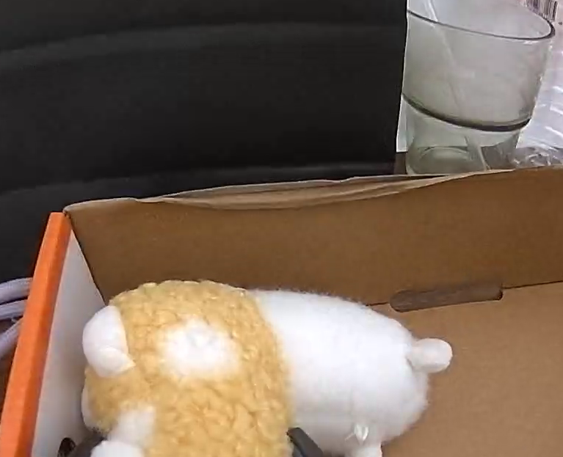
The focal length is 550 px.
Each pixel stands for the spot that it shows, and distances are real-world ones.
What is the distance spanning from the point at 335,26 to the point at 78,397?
154 mm

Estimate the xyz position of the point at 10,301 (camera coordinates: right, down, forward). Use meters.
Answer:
(-0.120, 0.031, 0.221)

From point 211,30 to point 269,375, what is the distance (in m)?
0.12

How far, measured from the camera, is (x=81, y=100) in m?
0.20

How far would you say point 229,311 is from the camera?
144 mm

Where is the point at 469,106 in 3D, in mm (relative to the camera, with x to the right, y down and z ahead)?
(97, -64, 267)

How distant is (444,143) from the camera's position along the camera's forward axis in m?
0.29

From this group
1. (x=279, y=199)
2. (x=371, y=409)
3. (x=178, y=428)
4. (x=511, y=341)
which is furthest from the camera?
(x=511, y=341)

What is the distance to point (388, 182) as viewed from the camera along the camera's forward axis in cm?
20.4

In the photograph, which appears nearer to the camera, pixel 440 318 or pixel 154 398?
pixel 154 398

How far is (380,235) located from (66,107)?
13.1cm

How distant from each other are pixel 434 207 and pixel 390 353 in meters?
0.07

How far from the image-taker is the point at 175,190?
22.4 cm

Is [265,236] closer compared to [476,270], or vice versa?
[265,236]

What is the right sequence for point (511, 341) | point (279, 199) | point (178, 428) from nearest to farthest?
1. point (178, 428)
2. point (279, 199)
3. point (511, 341)

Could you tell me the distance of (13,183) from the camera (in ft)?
0.69

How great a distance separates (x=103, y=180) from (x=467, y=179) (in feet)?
0.48

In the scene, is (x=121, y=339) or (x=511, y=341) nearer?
(x=121, y=339)

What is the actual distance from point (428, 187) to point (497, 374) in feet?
0.28

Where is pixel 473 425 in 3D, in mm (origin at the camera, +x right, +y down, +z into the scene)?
(78, 74, 197)

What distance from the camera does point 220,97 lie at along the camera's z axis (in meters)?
0.20

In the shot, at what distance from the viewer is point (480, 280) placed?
0.24 metres

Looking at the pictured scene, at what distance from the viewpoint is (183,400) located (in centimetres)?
12.5
